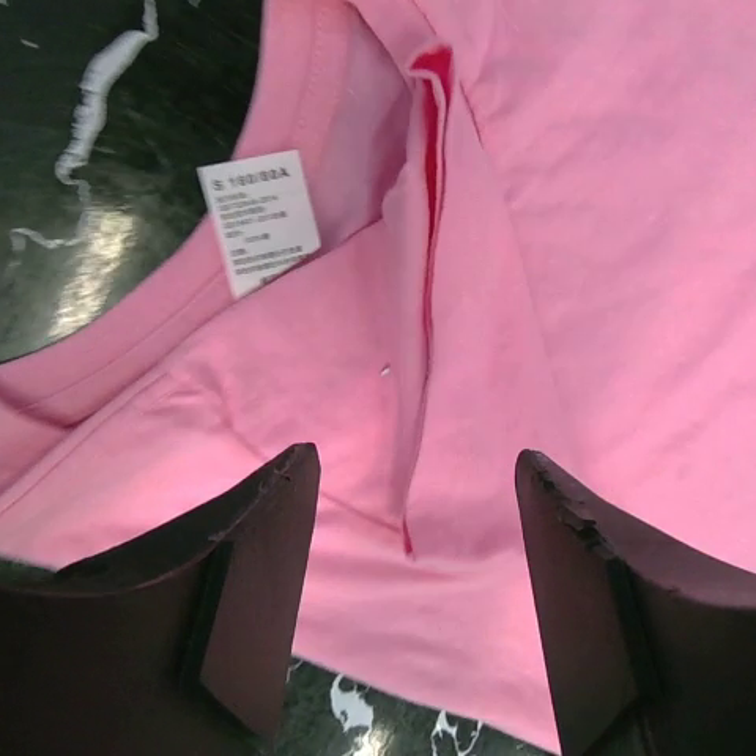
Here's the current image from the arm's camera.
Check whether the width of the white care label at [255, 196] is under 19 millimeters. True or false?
False

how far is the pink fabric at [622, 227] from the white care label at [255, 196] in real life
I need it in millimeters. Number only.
134

